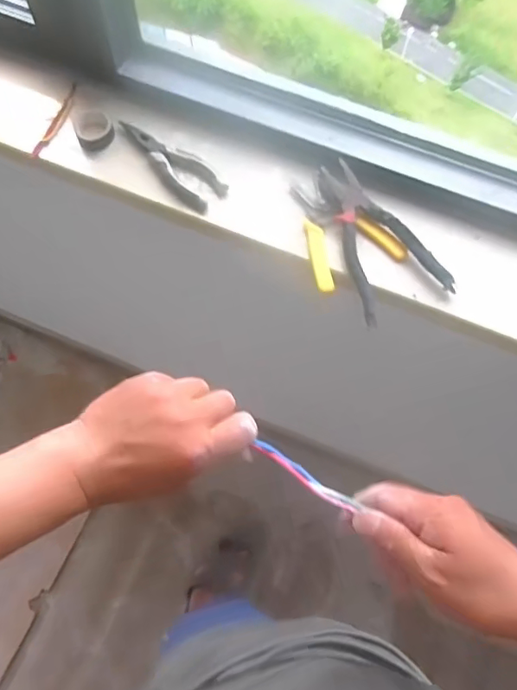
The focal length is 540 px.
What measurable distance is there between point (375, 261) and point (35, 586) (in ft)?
3.79

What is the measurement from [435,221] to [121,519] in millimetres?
1067

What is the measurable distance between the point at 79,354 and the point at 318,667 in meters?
1.30

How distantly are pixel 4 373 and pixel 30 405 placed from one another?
0.12 meters

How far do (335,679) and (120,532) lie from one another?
1.06m

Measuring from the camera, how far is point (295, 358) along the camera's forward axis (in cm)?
158.5

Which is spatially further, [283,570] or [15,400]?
[15,400]

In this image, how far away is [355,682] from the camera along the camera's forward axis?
380 mm

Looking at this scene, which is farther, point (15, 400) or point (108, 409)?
point (15, 400)

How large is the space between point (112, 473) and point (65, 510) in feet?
0.13

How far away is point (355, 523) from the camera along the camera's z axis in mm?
377

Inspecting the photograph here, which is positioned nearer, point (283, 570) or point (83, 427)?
point (83, 427)

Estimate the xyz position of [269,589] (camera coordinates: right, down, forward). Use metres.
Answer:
(0.026, 0.583, 1.295)

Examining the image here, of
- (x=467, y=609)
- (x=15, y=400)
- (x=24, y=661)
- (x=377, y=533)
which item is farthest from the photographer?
(x=15, y=400)

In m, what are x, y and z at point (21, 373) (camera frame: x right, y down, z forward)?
(-0.663, 0.081, 1.515)

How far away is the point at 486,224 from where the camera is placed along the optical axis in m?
0.62

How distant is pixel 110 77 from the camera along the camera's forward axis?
670 mm

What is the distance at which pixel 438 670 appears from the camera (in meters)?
1.17

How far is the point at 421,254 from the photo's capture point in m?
0.59

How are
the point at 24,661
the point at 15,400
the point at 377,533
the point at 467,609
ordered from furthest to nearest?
the point at 15,400 → the point at 24,661 → the point at 377,533 → the point at 467,609

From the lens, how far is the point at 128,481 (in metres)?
0.37

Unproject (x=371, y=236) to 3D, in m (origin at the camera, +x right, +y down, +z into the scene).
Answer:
(0.130, -0.125, 0.623)

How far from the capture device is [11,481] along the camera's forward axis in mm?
342
